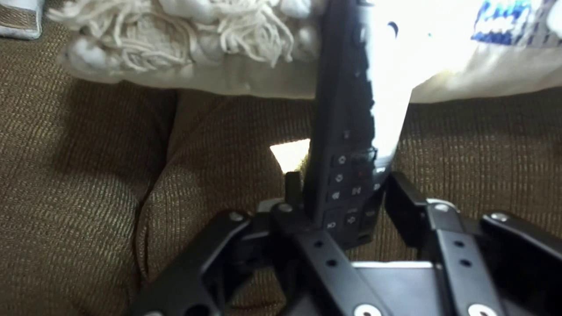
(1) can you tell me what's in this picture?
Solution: a black gripper is at a dark remote with buttons, over a brown woven couch with a whitish tasseled pillow or fabric behind it.
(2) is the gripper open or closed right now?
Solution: partly closed, around the remote
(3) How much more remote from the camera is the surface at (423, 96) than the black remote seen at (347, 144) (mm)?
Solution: 36
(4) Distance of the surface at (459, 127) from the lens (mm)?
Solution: 237
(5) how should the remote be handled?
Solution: grip it by the sides, gently, without pressing the buttons
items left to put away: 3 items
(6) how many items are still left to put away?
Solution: 3 items
